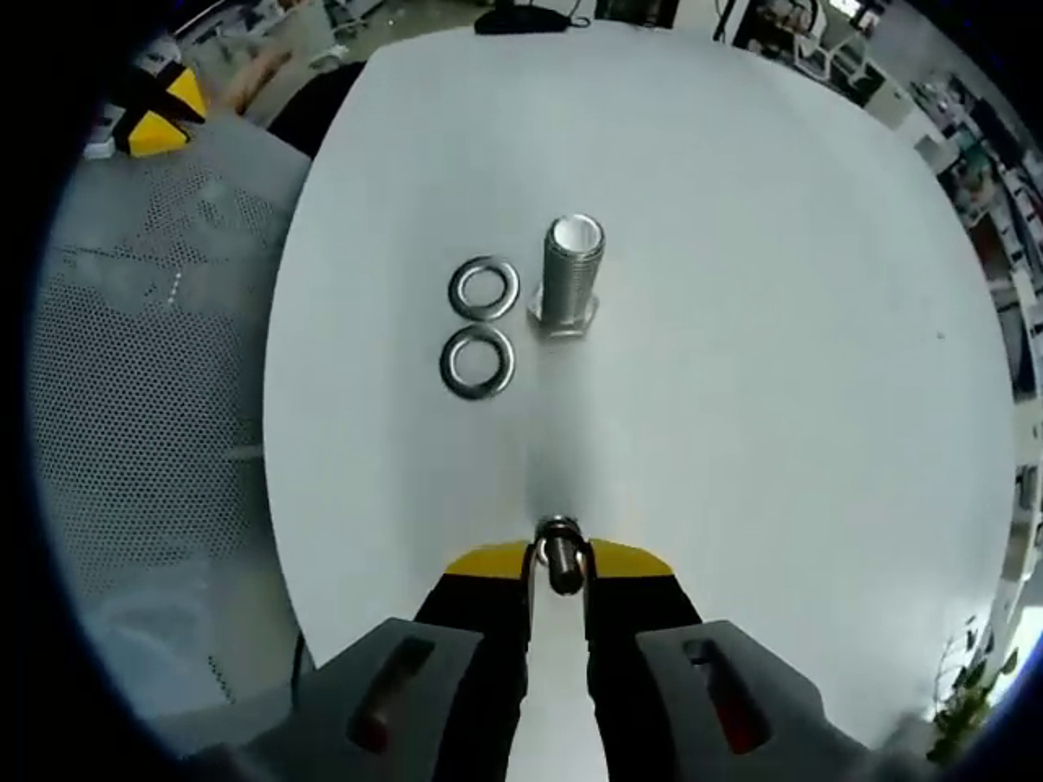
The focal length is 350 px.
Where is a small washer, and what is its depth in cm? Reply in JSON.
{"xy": [479, 264], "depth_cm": 16.9}
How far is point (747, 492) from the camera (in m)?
0.15
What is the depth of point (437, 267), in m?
0.17
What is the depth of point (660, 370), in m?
0.16
